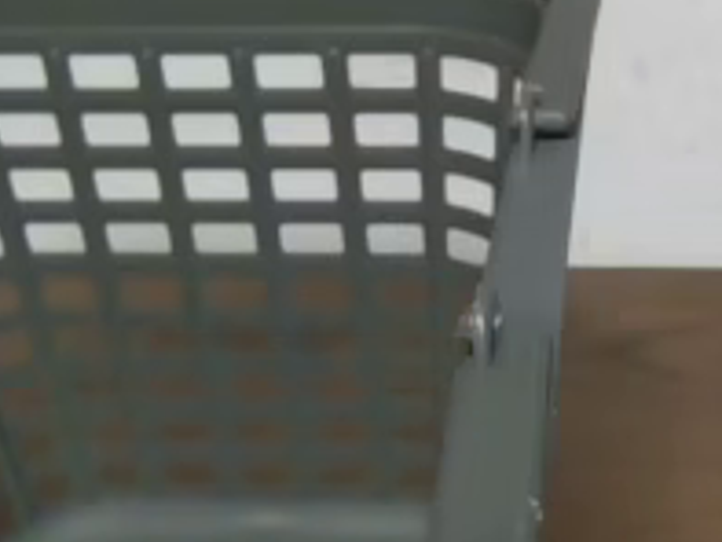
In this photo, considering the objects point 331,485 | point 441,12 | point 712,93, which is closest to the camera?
point 441,12

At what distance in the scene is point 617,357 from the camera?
26.75 inches

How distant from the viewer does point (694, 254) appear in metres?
0.75

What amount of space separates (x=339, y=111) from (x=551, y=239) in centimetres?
19.9

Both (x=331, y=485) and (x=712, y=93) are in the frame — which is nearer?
(x=331, y=485)

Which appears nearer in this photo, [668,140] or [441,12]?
[441,12]

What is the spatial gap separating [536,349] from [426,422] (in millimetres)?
299

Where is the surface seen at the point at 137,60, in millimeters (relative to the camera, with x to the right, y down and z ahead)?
(-74, -73, 447)

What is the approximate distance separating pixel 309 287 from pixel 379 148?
0.07m

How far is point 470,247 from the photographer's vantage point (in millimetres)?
462

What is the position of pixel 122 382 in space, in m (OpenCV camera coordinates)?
(-0.097, 0.048, 0.538)

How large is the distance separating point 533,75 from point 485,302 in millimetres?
94

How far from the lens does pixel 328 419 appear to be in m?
0.53

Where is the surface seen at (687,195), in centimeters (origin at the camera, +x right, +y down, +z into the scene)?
(20.5, -4.8, 73.2)

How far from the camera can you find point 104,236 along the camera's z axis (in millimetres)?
494

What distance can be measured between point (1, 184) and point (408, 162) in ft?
0.50

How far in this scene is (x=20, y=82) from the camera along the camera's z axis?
46.7 centimetres

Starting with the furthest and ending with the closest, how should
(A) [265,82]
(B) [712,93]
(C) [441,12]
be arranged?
(B) [712,93], (A) [265,82], (C) [441,12]

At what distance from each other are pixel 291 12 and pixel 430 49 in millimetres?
47

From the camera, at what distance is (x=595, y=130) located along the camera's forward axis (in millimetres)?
727

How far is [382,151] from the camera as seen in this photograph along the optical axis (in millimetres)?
444

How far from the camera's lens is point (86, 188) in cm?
48.0
